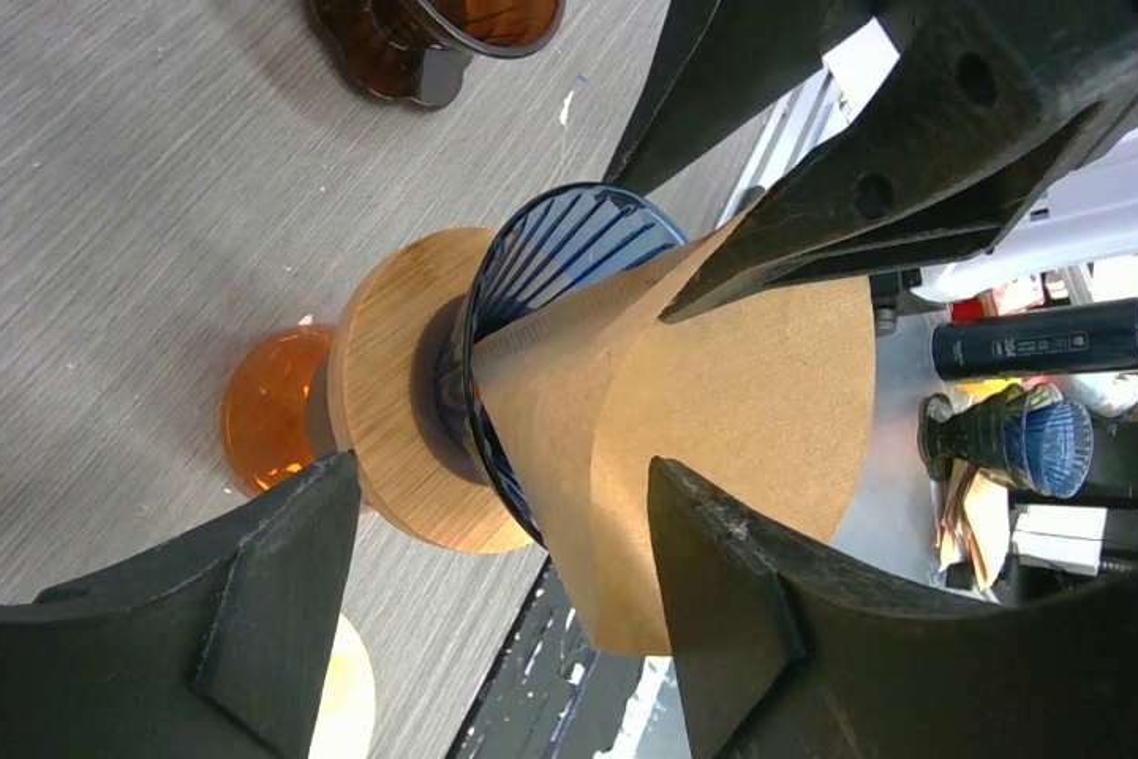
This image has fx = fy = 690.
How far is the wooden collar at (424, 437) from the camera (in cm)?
19.6
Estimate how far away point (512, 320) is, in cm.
20.7
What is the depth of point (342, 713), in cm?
29.2
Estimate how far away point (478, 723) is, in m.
0.364
